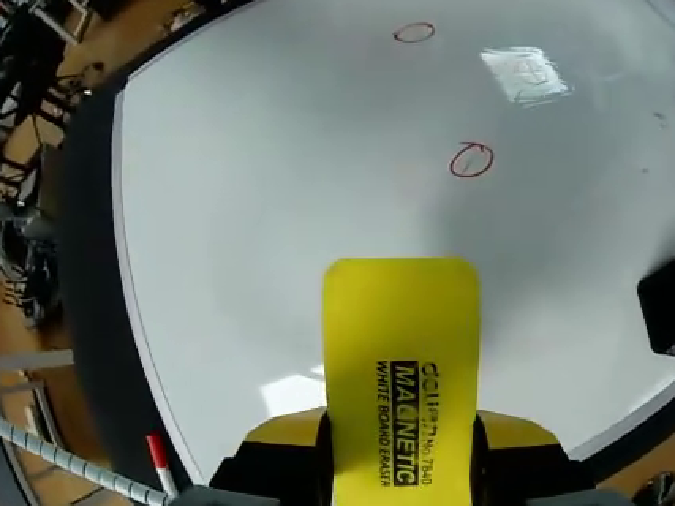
Estimate how far from the lens the spot at pixel (618,151) is.
(1) 21.3 centimeters
(2) 45.3 centimeters
(3) 31.1 centimeters
=> (1) 21.3 centimeters
Estimate how far from the lens the spot at pixel (544,165) is.
(1) 22.8 centimeters
(2) 8.9 centimeters
(3) 14.3 centimeters
(4) 5.6 centimeters
=> (1) 22.8 centimeters
Estimate how far from the lens the spot at pixel (622,236) is.
(1) 20.5 centimeters
(2) 34.8 centimeters
(3) 59.0 centimeters
=> (1) 20.5 centimeters
Estimate how far from the lens the spot at pixel (569,258) is.
(1) 21.4 centimeters
(2) 47.1 centimeters
(3) 9.8 centimeters
=> (1) 21.4 centimeters
Estimate how far from the lens the spot at pixel (511,81) is.
(1) 38.2 centimeters
(2) 93.5 centimeters
(3) 24.4 centimeters
(4) 59.8 centimeters
=> (3) 24.4 centimeters
Estimate how far from the lens the spot at pixel (331,117) is.
(1) 6.1 centimeters
(2) 12.9 centimeters
(3) 27.2 centimeters
(4) 57.4 centimeters
=> (3) 27.2 centimeters
Can you measure the spot at pixel (625,350) to the spot at pixel (544,165)?
(1) 6.2 centimeters
(2) 17.5 centimeters
(3) 29.5 centimeters
(4) 10.4 centimeters
=> (2) 17.5 centimeters
